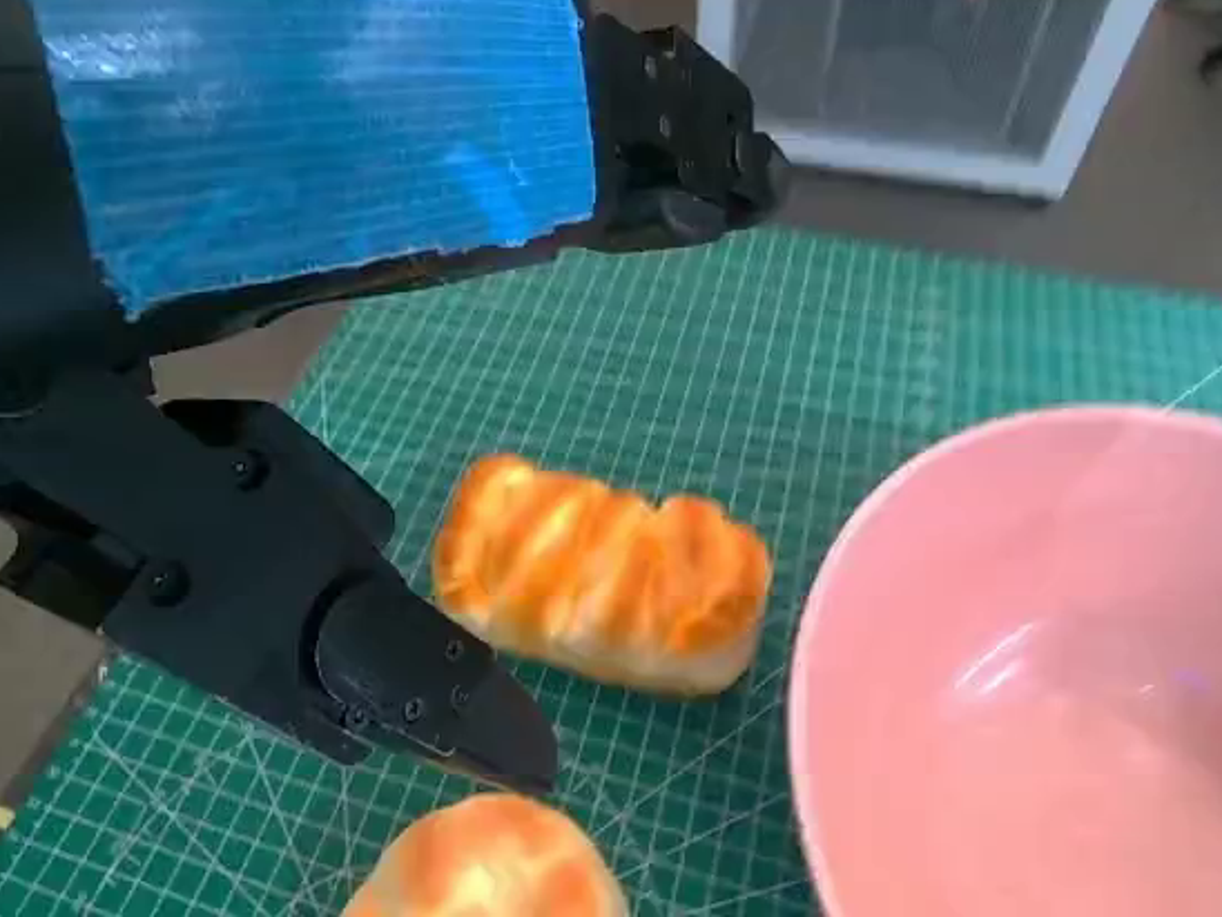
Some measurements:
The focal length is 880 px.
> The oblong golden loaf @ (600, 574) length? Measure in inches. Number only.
4.3
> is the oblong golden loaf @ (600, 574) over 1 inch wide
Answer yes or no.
yes
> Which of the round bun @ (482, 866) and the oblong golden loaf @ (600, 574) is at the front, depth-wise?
round bun
